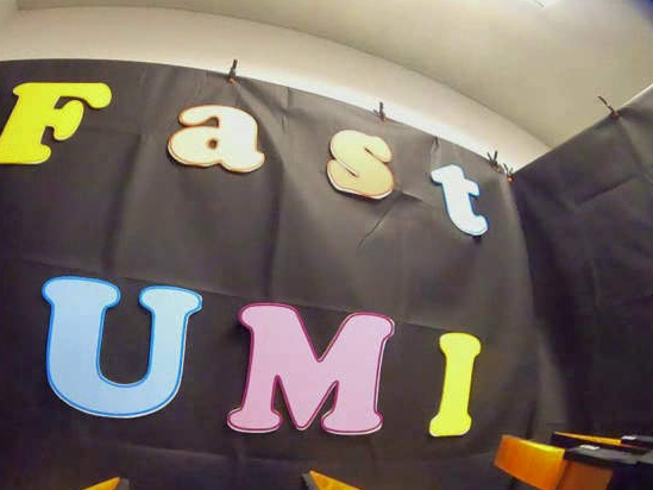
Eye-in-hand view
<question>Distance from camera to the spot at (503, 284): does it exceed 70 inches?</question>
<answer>Nope</answer>
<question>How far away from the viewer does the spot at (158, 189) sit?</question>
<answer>Around 28.9 inches</answer>
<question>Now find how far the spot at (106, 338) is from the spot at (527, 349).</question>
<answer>Around 44.4 inches</answer>
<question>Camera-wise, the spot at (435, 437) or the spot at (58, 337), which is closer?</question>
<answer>The spot at (58, 337)</answer>
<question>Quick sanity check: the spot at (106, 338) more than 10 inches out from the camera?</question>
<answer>Yep</answer>
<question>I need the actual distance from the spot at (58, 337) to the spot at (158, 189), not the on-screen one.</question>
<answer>Around 15.7 inches</answer>
